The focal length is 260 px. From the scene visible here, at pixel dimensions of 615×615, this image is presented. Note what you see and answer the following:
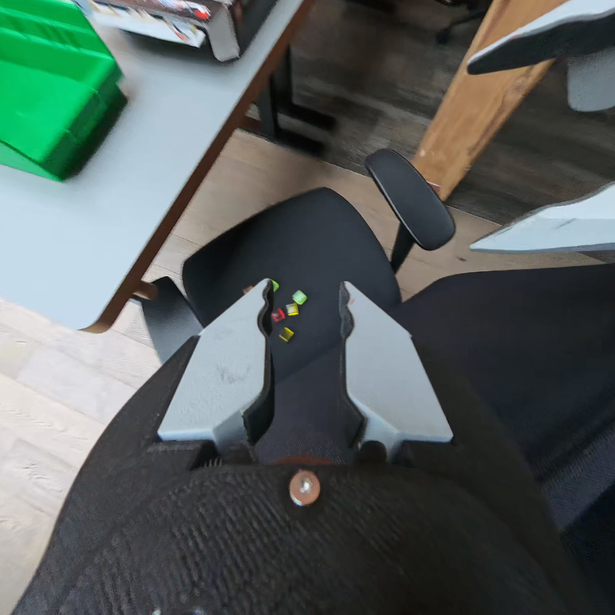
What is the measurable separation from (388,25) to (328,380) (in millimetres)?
2284

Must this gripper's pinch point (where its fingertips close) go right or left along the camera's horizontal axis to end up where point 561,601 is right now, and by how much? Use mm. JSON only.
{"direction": "right", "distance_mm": 40}

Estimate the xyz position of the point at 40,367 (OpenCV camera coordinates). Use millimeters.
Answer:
(-1103, 249, 1064)

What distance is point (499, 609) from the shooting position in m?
0.04

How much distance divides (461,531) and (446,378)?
0.04 m

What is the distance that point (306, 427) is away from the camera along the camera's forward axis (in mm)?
273

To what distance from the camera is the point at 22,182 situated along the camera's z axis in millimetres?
385

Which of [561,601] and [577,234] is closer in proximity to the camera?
[561,601]

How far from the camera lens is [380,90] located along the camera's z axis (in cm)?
146.5

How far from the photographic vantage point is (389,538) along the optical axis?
0.04 metres

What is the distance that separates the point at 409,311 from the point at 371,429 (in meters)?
0.39

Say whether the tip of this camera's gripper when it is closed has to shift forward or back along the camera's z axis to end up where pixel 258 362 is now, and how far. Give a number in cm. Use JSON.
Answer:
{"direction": "back", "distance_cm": 7.0}

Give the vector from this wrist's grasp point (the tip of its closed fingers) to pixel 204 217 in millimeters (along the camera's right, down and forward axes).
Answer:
(-495, -419, 1084)

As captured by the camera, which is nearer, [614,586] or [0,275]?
[614,586]

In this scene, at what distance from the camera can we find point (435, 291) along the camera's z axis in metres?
0.44

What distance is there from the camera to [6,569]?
0.89 meters

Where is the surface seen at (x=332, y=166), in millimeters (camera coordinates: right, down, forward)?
(127, -723, 1322)

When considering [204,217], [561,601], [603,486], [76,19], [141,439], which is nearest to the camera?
[561,601]

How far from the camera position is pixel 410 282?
116.7cm

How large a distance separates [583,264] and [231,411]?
5.683ft

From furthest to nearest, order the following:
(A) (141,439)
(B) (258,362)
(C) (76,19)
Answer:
1. (C) (76,19)
2. (B) (258,362)
3. (A) (141,439)

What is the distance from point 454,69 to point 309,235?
1696mm

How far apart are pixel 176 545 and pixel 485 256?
1470 mm

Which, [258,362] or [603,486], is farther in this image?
[603,486]

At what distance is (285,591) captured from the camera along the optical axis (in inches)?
1.52

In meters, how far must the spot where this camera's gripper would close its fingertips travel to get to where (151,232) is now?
0.32

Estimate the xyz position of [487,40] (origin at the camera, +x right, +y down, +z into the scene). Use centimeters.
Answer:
(44.4, -66.1, 63.8)
